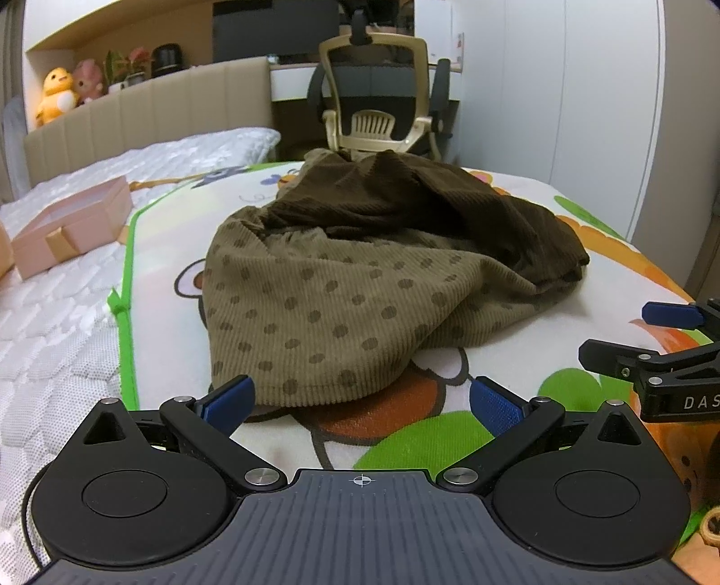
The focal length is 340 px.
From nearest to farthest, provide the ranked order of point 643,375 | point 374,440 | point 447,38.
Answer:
point 643,375 < point 374,440 < point 447,38

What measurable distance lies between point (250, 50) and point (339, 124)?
2.324ft

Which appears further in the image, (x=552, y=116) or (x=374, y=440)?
(x=552, y=116)

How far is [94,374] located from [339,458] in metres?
0.192

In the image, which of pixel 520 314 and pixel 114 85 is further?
pixel 114 85

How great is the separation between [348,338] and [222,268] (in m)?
0.112

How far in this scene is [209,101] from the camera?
1.153 metres

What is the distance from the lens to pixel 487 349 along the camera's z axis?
0.696 ft

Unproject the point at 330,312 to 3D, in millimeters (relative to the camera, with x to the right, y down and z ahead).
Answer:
(-19, 8, 193)

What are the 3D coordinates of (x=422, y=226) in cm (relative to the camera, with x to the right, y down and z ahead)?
(4.9, -6.0, 27.7)

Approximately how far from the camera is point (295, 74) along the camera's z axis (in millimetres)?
1212

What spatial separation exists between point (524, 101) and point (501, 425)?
121.2 cm

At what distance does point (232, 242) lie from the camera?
0.798 ft

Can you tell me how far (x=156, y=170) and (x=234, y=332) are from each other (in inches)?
32.70

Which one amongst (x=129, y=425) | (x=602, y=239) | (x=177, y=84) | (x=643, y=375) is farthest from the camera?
(x=177, y=84)

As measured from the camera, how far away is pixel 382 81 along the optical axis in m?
1.254

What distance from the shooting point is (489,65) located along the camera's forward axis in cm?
107.2

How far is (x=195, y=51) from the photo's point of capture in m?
1.315

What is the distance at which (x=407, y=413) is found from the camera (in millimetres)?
167

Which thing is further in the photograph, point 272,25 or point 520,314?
point 272,25

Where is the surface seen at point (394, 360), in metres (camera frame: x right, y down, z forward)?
(0.016, 0.032, 0.173)

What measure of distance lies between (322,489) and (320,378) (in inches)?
4.20

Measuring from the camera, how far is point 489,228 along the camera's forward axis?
24.2cm
